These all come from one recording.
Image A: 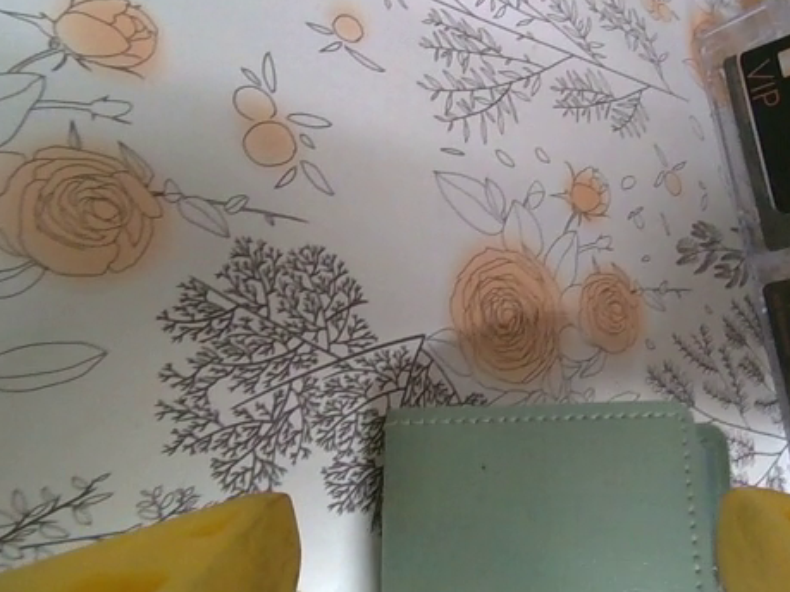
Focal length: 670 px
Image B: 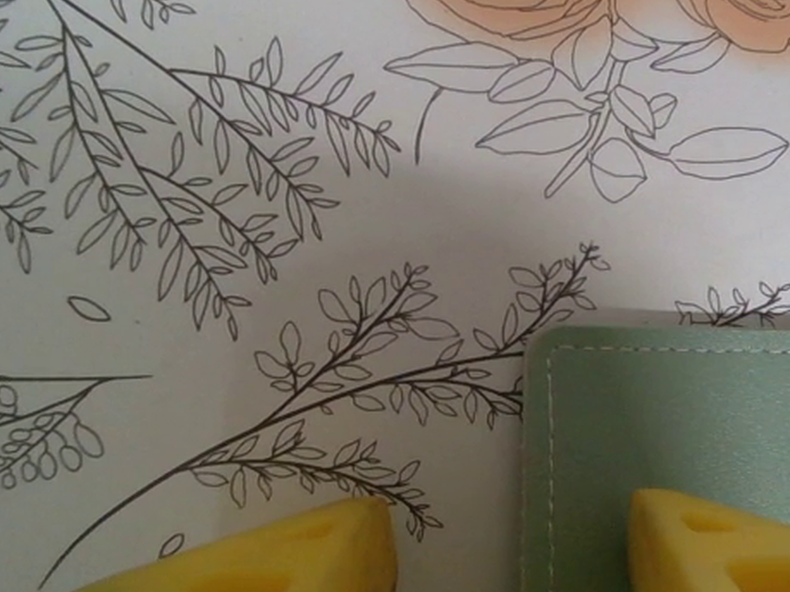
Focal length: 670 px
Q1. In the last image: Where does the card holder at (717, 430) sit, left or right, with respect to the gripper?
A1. right

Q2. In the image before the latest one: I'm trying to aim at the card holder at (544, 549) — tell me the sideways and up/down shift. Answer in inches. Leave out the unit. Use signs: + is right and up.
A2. (0.3, -1.6)

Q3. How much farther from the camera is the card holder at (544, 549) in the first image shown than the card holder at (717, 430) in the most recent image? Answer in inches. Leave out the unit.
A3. 1.5

